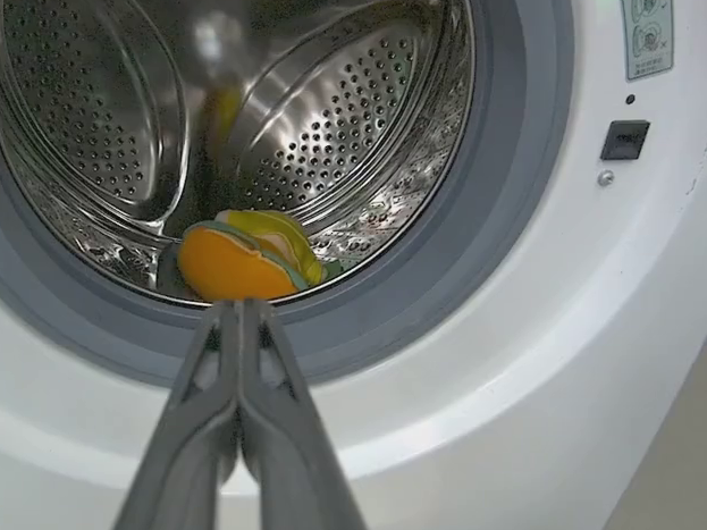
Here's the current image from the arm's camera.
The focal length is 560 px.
**Work out how far the point at x=364, y=428 is from the camera's viewpoint. In centimetres, please. Use a full sentence.**
The range from the camera to the point at x=364, y=428 is 40.8 cm.

**Now determine: the point at x=451, y=420 or the point at x=638, y=159, which is farther from the camera? Use a full sentence.**
Looking at the point at x=451, y=420 and the point at x=638, y=159, the one further back is the point at x=451, y=420.

**What's the distance from my viewpoint to the point at x=124, y=320 (centimetres)? Use a full sentence.**
Along the camera's viewing axis, the point at x=124, y=320 is 35.5 cm out.

**Which is closer to where the photo was taken from, the point at x=342, y=201 or the point at x=683, y=288? Use a full sentence.**
Of the point at x=342, y=201 and the point at x=683, y=288, the lower depth value goes to the point at x=683, y=288.

**Can you tell if the point at x=613, y=73 is more than 10 cm away from the camera?**
yes

**Length of the straight line joining the point at x=124, y=320 and the point at x=638, y=159 (centimetres)? Use a full sentence.**
The distance from the point at x=124, y=320 to the point at x=638, y=159 is 32.9 cm.

